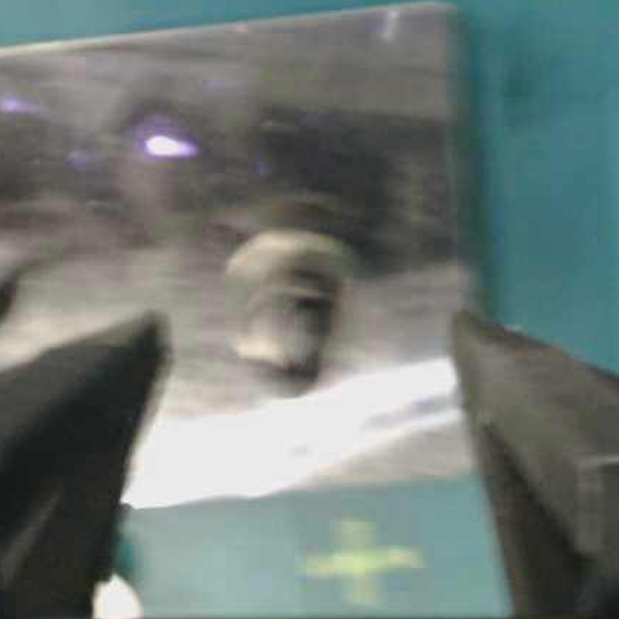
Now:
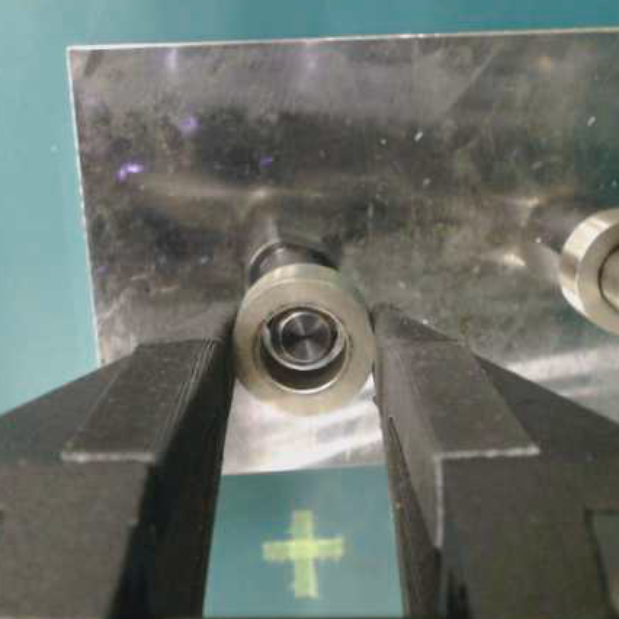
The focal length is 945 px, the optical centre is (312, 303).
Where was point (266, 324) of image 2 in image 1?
moved
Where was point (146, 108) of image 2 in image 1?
out of view
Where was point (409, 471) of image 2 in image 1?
on the gripper
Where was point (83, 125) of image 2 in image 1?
out of view
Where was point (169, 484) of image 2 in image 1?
on the gripper
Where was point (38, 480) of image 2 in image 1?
on the gripper
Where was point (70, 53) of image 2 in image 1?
out of view
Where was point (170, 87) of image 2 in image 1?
out of view
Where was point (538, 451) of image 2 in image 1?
on the gripper
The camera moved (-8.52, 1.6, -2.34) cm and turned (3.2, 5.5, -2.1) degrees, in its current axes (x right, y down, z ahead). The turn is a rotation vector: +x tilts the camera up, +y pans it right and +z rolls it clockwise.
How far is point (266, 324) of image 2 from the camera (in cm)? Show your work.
Match in image 1: it moved, so can't triangulate
Depth by eye ≈ 15.2 cm
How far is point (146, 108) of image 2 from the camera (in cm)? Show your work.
Match in image 1: out of view, so can't triangulate
Depth by eye ≈ 20.1 cm
